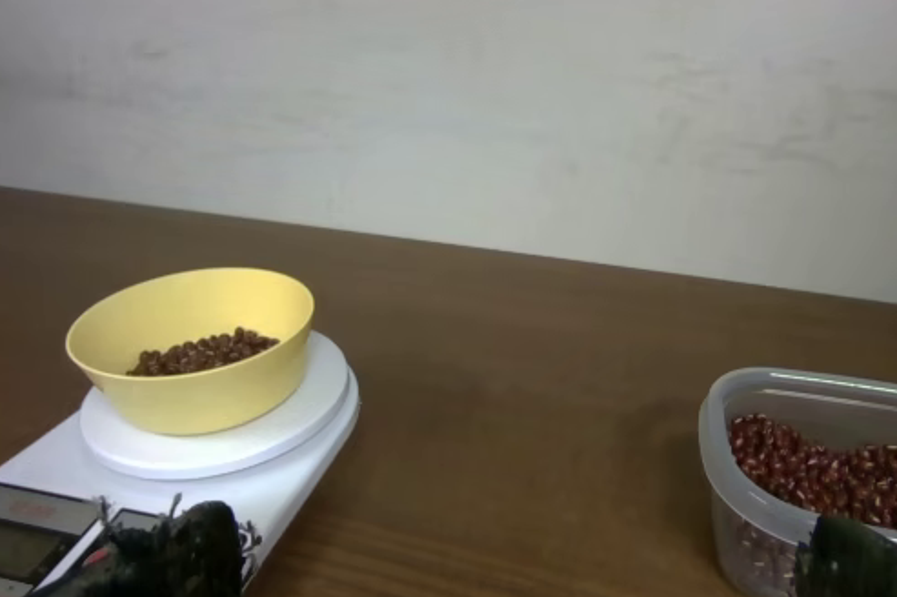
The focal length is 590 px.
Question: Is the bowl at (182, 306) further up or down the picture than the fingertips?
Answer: Up

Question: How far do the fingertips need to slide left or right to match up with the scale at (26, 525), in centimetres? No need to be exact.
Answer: Left by 23 cm

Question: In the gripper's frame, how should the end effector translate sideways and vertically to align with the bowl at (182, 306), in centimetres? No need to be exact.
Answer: Left by 21 cm, down by 7 cm

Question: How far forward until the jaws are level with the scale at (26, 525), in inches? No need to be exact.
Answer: 5 in

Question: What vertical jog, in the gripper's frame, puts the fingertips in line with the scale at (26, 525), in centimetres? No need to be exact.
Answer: Down by 13 cm

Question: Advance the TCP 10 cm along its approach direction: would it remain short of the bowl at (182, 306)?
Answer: Yes

